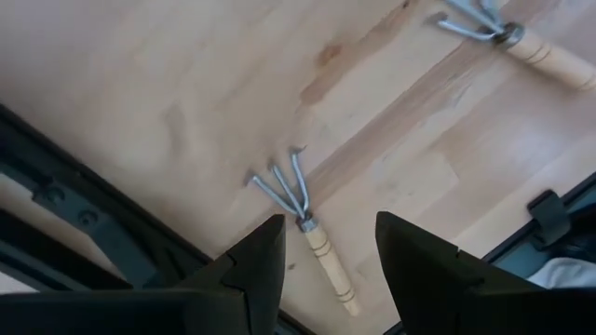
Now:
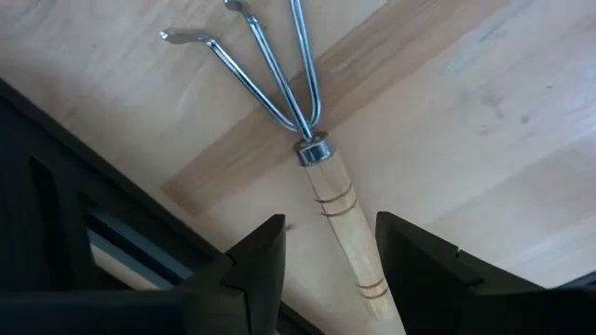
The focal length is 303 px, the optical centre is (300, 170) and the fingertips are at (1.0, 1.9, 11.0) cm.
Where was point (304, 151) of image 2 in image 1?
[302, 225]
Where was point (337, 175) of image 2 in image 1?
[320, 234]
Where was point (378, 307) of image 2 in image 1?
[350, 307]
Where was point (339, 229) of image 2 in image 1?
[324, 263]
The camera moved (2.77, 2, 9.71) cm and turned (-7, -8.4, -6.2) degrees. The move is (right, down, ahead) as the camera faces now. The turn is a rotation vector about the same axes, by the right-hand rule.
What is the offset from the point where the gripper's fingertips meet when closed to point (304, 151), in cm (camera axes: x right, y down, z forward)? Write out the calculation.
In image 1: (302, 225)
Lens distortion: small
With the camera's turn undone = (302, 225) rotated by (7, 8.4, 6.2) degrees = (342, 190)
Disparity in y = 190 - 151 = 39 px
Pixels from centre = 190 - 170 = 20 px
Depth = (focal length * move down - pixels from centre * move ahead) / disparity = (303 * 2 - 20 * 9.71) / 39 = (606 - 194.2) / 39 = 411.8 / 39 = 10.6 cm
Right of the camera = (x - centre x) * depth / focal length = (304 - 300) * 10.6 / 303 = 0.1 cm
Down from the camera = (y - centre y) * depth / focal length = (151 - 170) * 10.6 / 303 = -0.7 cm
Offset = (right, down, depth) - fingertips = (0.1, -0.7, 10.6) - (1.0, 1.9, 11.0) = (-0.9, -2.6, -0.4) cm
Would closing now pinch that exact spot? no
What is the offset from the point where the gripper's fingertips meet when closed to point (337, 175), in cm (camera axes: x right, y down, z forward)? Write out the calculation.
In image 1: (320, 234)
Lens distortion: small
With the camera's turn undone = (320, 234) rotated by (7, 8.4, 6.2) degrees = (359, 201)
Disparity in y = 201 - 175 = 26 px
Pixels from centre = 201 - 170 = 31 px
Depth = (focal length * move down - pixels from centre * move ahead) / disparity = (303 * 2 - 31 * 9.71) / 26 = (606 - 301.01) / 26 = 304.99 / 26 = 11.7 cm
Right of the camera = (x - centre x) * depth / focal length = (337 - 300) * 11.7 / 303 = 1.4 cm
Down from the camera = (y - centre y) * depth / focal length = (175 - 170) * 11.7 / 303 = 0.2 cm
Offset = (right, down, depth) - fingertips = (1.4, 0.2, 11.7) - (1.0, 1.9, 11.0) = (0.4, -1.7, 0.7) cm
Would closing now pinch that exact spot? maybe
